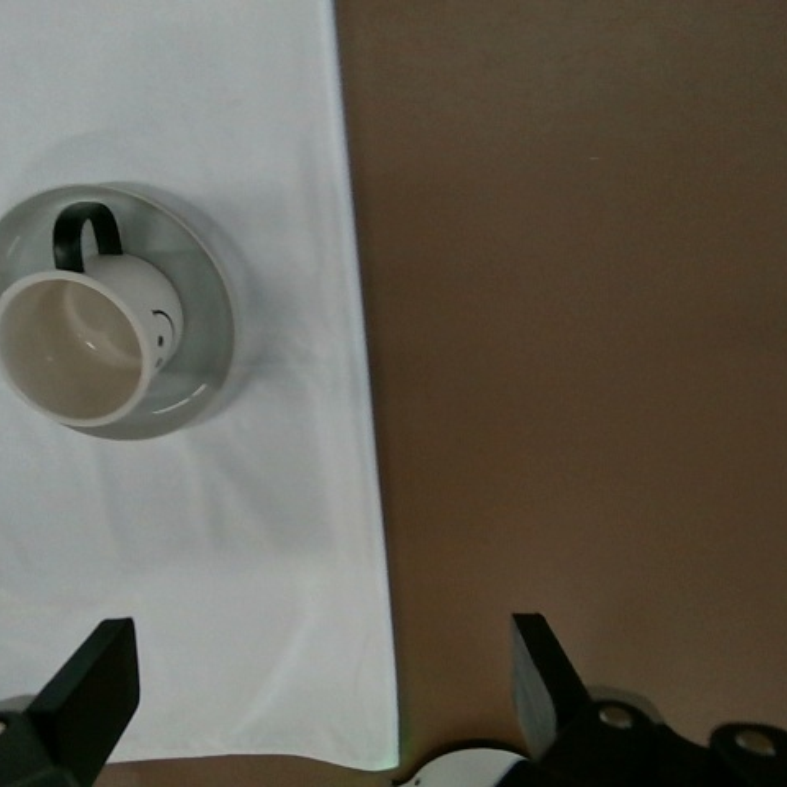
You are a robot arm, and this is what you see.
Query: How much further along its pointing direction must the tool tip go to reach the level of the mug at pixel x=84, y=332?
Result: Around 30.2 cm to go.
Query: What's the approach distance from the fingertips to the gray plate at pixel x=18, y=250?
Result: About 27.9 cm.
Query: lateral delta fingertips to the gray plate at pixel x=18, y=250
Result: 22.1 cm left.
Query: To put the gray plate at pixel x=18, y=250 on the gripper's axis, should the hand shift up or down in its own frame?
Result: You'd move up.
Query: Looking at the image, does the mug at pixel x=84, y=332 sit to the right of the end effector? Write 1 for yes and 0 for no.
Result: 0
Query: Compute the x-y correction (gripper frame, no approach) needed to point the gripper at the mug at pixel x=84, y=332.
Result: Shift 18.9 cm left and 7.2 cm up.
